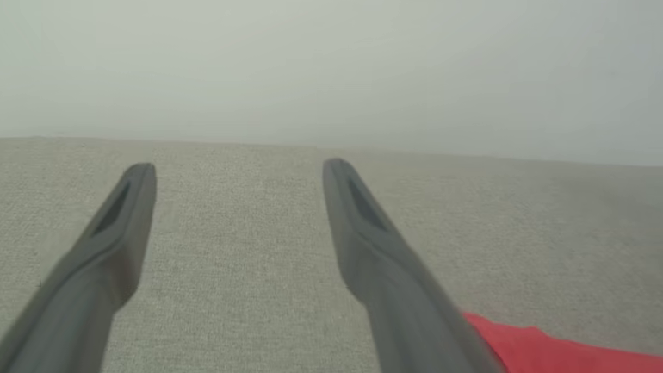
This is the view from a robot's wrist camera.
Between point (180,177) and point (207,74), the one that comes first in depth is point (180,177).
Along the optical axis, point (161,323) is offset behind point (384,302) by 187 mm.
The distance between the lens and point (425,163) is 498 mm.
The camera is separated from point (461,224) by 396 mm.
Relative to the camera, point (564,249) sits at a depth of 386 mm.
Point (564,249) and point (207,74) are 483 mm apart.
